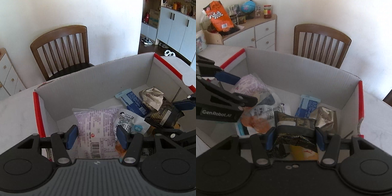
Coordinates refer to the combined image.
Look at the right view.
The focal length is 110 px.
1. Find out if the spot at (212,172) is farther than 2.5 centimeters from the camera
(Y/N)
Y
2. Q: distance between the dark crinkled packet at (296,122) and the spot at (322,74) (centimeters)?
roughly 13.3 centimeters
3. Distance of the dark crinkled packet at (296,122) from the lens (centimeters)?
roughly 12.9 centimeters
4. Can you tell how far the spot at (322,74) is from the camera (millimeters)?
roughly 223 millimeters
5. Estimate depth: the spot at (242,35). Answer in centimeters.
roughly 61.3 centimeters
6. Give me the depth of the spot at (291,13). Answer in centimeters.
roughly 77.9 centimeters
